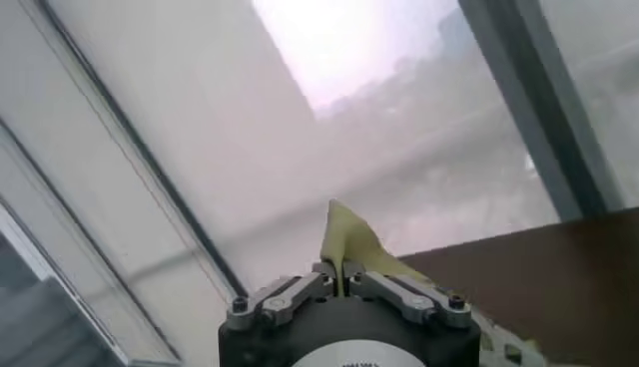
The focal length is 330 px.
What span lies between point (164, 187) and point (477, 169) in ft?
2.270

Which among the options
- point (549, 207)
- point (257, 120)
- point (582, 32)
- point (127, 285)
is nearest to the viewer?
point (582, 32)

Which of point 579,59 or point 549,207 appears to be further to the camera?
point 549,207

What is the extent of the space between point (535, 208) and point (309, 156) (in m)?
0.399

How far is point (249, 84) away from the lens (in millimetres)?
627

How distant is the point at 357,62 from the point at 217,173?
0.387 meters

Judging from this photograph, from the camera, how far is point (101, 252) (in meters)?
0.993

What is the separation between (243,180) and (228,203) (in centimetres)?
7.9

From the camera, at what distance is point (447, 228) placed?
594 millimetres

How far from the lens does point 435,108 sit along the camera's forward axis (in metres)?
0.529

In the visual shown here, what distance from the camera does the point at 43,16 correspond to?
0.731m

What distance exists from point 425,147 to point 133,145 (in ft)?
2.188

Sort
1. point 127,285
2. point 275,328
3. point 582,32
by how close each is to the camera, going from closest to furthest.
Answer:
point 275,328, point 582,32, point 127,285

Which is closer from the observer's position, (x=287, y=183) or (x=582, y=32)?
(x=582, y=32)

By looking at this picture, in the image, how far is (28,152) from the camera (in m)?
0.925

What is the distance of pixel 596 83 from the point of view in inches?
17.65

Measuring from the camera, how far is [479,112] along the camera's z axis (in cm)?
50.9

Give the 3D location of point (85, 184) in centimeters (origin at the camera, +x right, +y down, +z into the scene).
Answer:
(-65.3, -1.2, 89.9)

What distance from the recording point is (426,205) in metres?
0.592

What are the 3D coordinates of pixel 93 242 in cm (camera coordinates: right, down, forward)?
(-69.2, 16.2, 98.6)

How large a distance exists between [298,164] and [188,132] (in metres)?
0.263

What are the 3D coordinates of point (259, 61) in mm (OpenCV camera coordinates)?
(-116, -235, 604)

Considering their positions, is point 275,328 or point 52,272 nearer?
point 275,328
